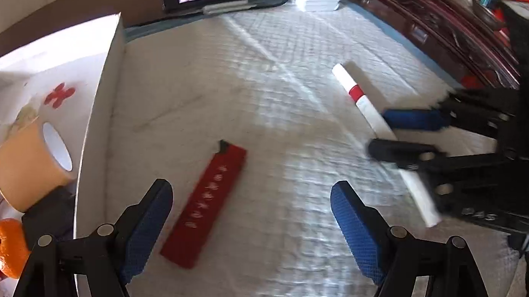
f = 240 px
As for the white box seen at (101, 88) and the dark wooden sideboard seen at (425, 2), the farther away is the dark wooden sideboard.
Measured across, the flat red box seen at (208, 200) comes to 1.9 cm.
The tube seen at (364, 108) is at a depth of 18.0 cm.
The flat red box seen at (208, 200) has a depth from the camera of 12.1 cm.
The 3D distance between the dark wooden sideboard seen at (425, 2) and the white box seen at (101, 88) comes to 73.5 cm.
